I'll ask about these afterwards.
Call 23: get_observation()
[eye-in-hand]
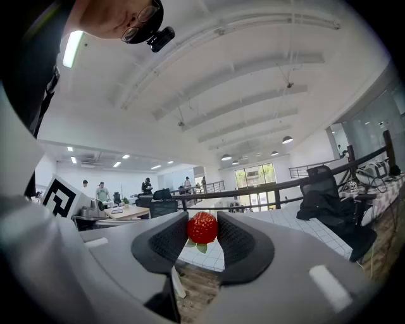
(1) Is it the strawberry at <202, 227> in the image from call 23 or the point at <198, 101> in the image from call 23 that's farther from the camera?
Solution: point at <198, 101> in the image from call 23
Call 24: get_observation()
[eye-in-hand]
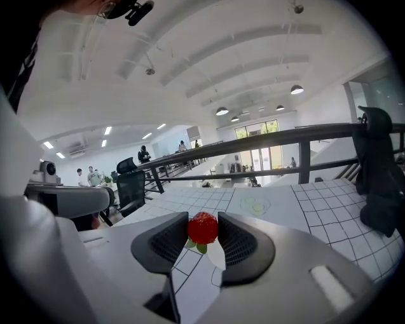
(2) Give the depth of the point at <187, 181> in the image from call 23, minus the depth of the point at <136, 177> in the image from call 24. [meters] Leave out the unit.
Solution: 4.47
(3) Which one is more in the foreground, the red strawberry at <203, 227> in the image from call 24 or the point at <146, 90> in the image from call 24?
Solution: red strawberry at <203, 227> in the image from call 24
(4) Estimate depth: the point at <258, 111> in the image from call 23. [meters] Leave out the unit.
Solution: 3.49
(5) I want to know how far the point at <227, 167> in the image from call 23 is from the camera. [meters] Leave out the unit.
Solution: 6.37
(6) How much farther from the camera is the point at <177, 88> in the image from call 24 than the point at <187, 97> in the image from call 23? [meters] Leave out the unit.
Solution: 0.85
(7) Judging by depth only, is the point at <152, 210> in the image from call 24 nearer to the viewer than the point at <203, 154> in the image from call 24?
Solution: yes
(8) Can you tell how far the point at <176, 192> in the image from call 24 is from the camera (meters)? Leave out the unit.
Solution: 0.69
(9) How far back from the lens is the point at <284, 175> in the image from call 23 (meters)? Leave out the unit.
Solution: 4.84
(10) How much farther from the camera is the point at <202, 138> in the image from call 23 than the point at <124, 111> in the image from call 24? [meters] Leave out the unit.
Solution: 3.30
